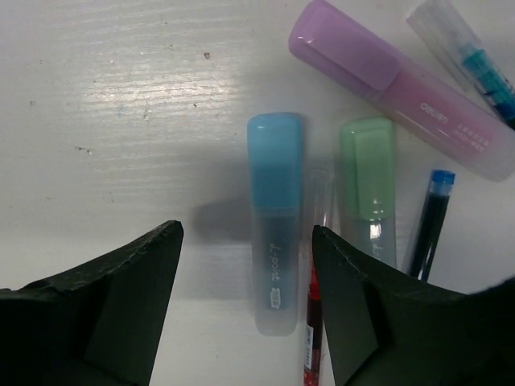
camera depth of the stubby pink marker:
12.7 cm
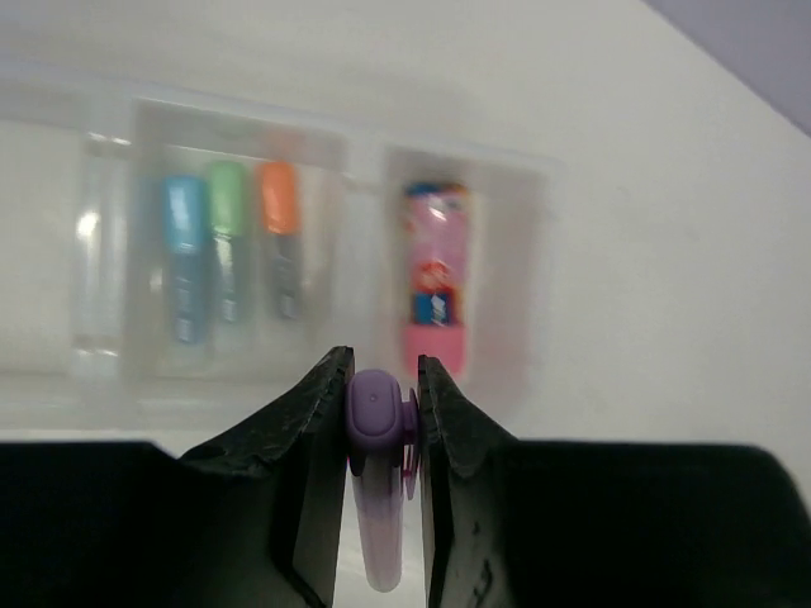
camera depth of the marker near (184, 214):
28.4 cm
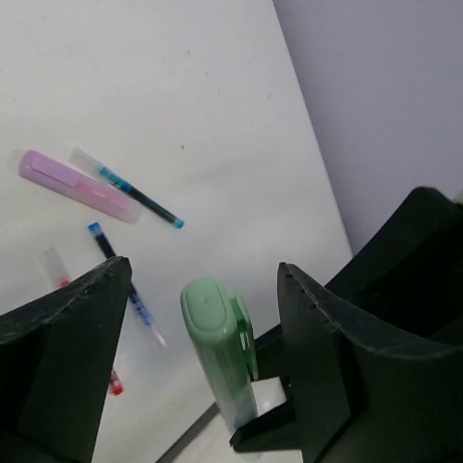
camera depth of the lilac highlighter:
31.9 cm
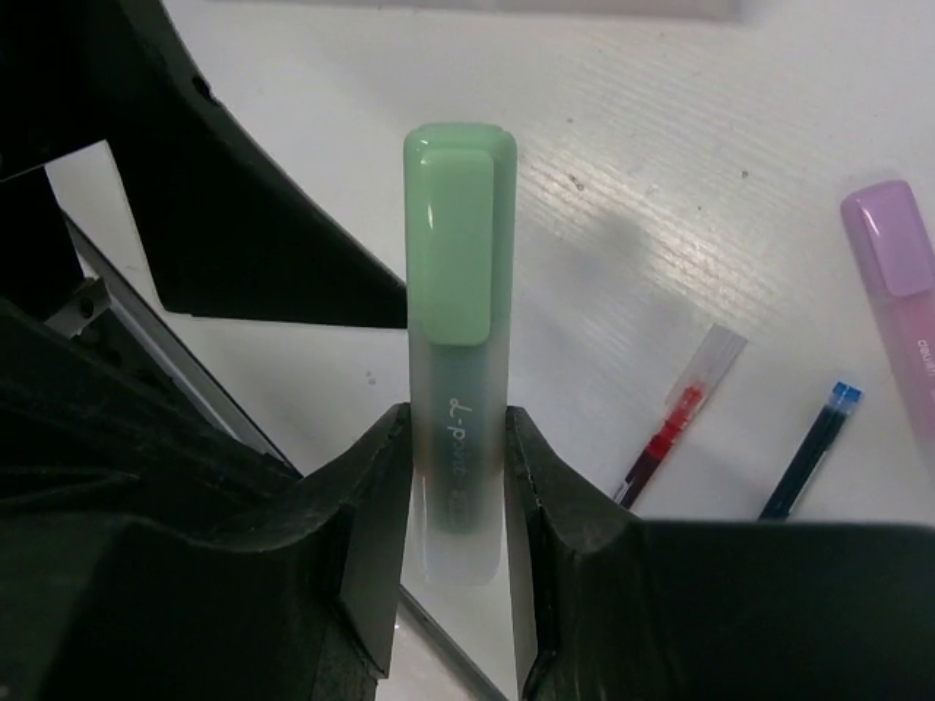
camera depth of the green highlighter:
11.2 cm
